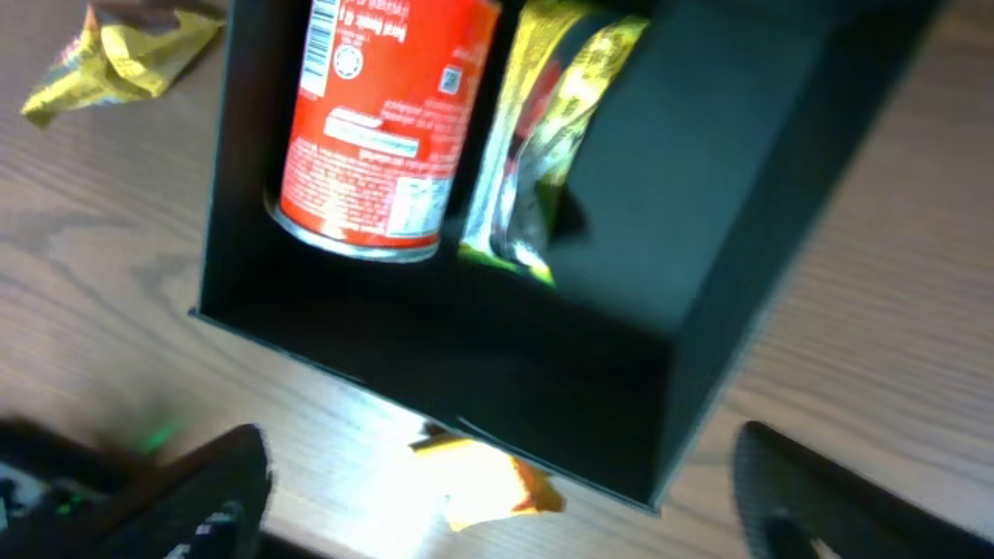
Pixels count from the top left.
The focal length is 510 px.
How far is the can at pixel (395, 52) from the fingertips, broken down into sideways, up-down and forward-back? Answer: left by 33 mm, up by 70 mm, forward by 109 mm
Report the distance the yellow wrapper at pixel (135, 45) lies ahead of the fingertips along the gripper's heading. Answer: 165 mm
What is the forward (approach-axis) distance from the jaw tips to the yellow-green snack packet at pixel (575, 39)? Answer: 125 mm
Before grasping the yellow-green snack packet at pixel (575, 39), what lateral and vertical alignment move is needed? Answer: right by 29 mm, up by 74 mm
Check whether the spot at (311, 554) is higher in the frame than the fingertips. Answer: no
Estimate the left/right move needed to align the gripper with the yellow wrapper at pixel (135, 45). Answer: left by 155 mm
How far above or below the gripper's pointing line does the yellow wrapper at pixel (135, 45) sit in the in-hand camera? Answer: up by 73 mm
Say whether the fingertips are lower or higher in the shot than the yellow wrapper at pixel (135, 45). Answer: lower
